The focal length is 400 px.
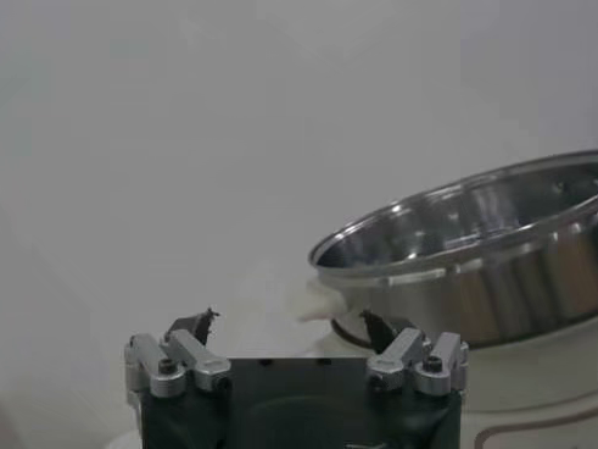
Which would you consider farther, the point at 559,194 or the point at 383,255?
the point at 383,255

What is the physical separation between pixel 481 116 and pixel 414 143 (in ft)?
0.445

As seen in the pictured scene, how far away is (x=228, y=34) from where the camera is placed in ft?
2.119

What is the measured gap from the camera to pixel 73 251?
62.1cm

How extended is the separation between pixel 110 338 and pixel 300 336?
33.0cm

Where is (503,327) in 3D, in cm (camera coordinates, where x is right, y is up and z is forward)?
(14.0, -7.1, 28.6)

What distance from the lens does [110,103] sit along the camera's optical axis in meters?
0.611

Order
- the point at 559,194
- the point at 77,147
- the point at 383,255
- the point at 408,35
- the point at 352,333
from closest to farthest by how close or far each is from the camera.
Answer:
the point at 352,333 < the point at 559,194 < the point at 383,255 < the point at 77,147 < the point at 408,35

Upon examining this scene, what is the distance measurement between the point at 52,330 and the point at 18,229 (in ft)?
0.565

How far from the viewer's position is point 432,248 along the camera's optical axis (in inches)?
20.80

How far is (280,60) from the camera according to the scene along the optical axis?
2.194ft

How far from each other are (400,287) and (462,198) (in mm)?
258

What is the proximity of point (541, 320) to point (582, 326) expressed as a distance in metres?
0.026

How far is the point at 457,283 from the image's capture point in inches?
11.25

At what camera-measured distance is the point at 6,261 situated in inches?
23.42

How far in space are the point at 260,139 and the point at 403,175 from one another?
26.4 cm

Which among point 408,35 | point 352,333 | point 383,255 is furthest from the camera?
point 408,35

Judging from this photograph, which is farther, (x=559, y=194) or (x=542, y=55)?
(x=542, y=55)

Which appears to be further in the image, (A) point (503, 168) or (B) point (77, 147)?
(B) point (77, 147)

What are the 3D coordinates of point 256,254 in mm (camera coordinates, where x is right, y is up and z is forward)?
(-75, -52, 694)

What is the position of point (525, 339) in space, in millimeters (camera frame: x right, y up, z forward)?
(155, -79, 285)

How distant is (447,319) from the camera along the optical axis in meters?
0.296

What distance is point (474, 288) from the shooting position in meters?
0.284
